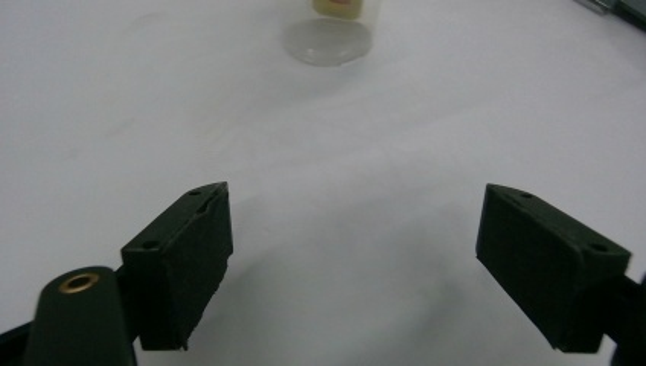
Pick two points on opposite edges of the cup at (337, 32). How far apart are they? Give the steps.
True size ≈ 5.0 cm
Edges: (284, 32), (372, 32)
Apparent size = 372 − 284 = 88 px
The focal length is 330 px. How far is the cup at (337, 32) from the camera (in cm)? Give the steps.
Depth = focal length × true size / apparent size = 330 × 5.0 / 88 = 18.8 cm
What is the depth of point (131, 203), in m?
0.13
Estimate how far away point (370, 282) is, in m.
0.11
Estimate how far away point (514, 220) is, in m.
0.08
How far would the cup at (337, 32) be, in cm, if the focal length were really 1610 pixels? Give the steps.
Depth = focal length × true size / apparent size = 1610 × 5.0 / 88 = 91.5 cm
